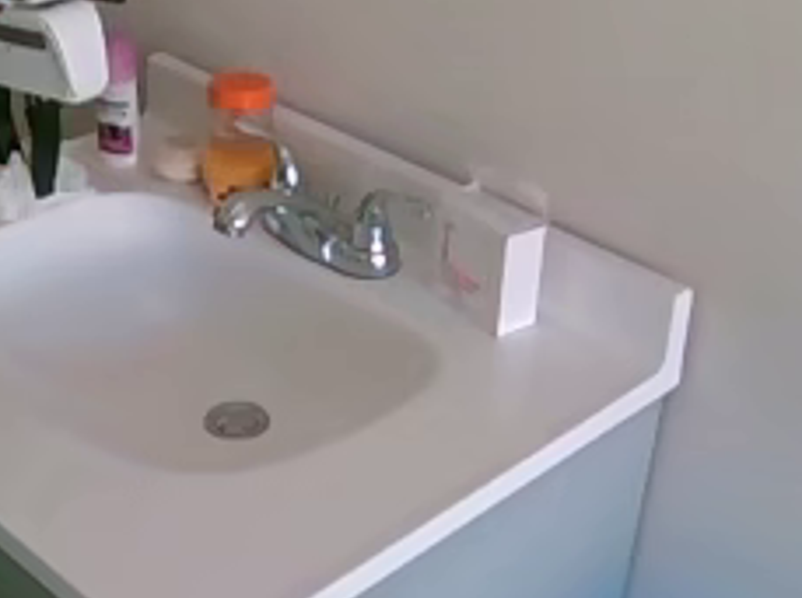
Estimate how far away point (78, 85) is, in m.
1.071
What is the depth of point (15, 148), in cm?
119.3
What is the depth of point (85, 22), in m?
1.065
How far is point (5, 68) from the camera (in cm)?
111.5
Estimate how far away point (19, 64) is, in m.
1.101
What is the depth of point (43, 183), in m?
1.162
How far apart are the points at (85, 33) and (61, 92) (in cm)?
5.0
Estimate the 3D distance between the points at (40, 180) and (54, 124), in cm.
5.0
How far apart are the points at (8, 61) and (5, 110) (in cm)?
7.2
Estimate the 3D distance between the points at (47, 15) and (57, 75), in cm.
4.8
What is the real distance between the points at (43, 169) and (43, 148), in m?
0.019
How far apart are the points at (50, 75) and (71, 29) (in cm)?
4.3
